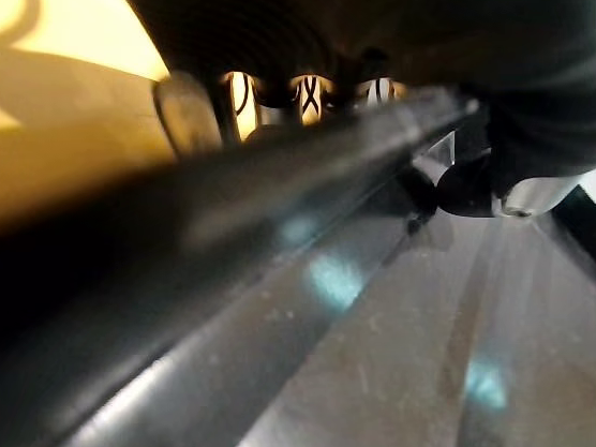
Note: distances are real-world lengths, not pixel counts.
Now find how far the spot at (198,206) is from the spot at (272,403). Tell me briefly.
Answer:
approx 74 millimetres
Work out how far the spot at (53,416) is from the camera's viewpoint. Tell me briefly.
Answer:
66 millimetres from the camera.
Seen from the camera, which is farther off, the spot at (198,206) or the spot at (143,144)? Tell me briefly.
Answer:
That would be the spot at (143,144).
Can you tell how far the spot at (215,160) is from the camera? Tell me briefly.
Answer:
Roughly 79 millimetres from the viewpoint.
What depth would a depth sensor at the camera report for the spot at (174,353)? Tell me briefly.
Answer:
The spot at (174,353) sits about 89 millimetres away.
